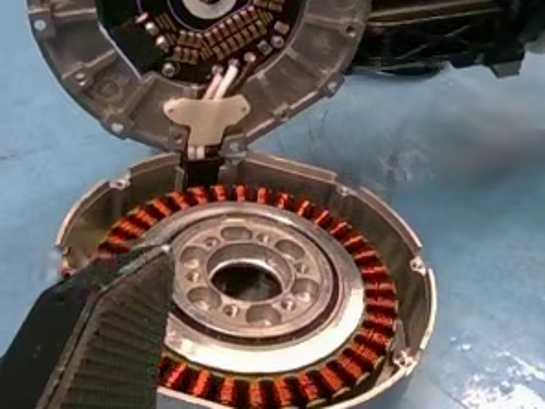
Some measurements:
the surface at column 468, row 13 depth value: 21.3 cm
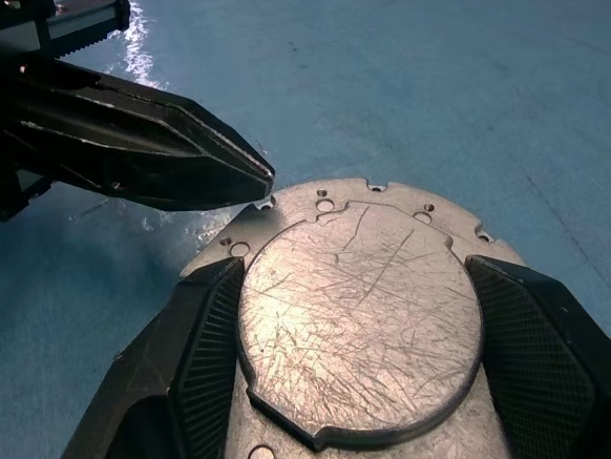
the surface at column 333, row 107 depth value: 21.6 cm
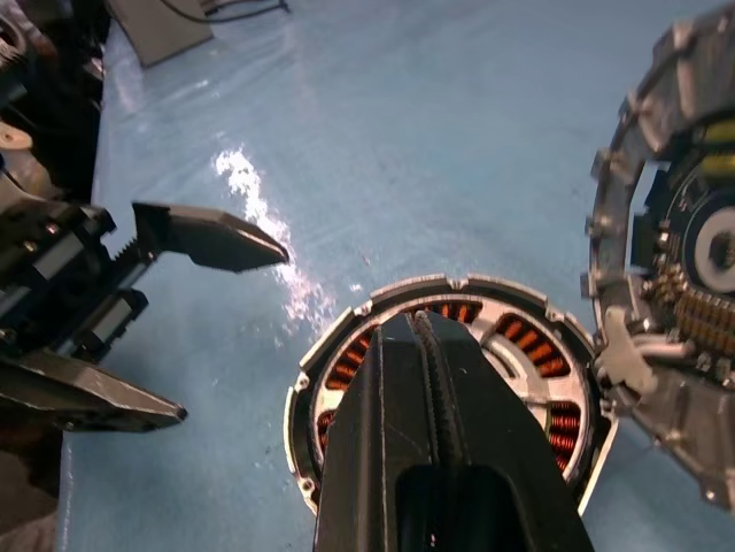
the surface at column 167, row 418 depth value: 13.7 cm
